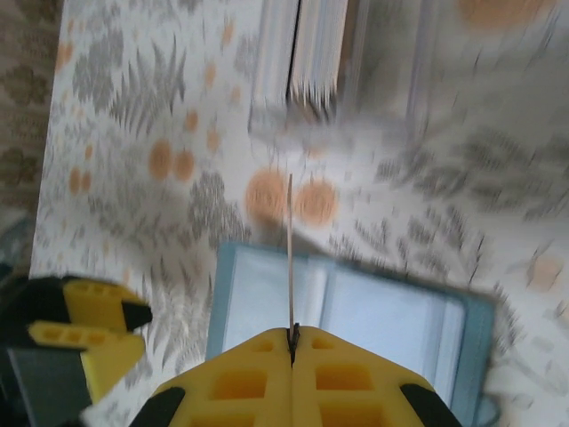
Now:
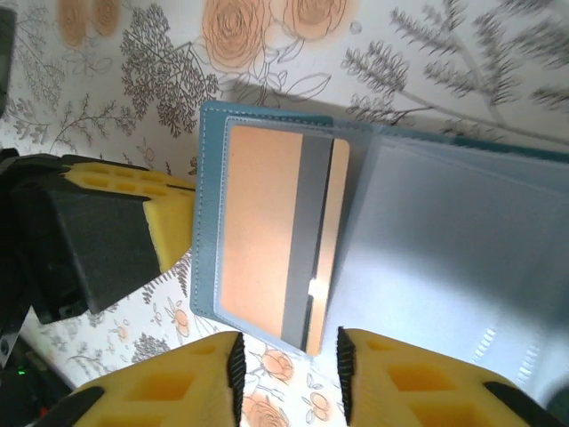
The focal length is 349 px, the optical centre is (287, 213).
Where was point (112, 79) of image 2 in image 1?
[180, 209]
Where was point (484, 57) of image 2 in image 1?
[401, 259]
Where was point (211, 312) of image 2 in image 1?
hidden
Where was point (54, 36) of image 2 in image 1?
[144, 170]
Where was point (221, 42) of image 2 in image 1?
[257, 207]
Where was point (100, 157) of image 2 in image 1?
[161, 258]
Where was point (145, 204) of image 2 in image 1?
moved
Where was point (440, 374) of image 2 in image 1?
on the gripper
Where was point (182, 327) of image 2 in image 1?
hidden
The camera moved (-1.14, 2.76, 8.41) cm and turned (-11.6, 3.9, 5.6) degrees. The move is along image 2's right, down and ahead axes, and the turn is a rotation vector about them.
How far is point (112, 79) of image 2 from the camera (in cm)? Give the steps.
In image 1: (180, 209)
Lens distortion: small
Corrected for the turn = (180, 209) rotated by (11.6, -3.9, -5.6) degrees = (147, 149)
Disparity in y = 149 - 79 = 70 px
Pixels from centre = 149 - 213 = -64 px
Depth = (focal length * move down - pixels from centre * move ahead) / disparity = (349 * 2.76 - (-64) * 8.41) / 70 = (963.24 - (-538.24)) / 70 = 1501.48 / 70 = 21.4 cm
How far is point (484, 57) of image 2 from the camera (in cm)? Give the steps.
In image 1: (401, 259)
Lens distortion: small
Corrected for the turn = (401, 259) rotated by (11.6, -3.9, -5.6) degrees = (375, 178)
Disparity in y = 178 - 57 = 121 px
Pixels from centre = 178 - 213 = -35 px
Depth = (focal length * move down - pixels from centre * move ahead) / disparity = (349 * 2.76 - (-35) * 8.41) / 121 = (963.24 - (-294.35)) / 121 = 1257.59 / 121 = 10.4 cm
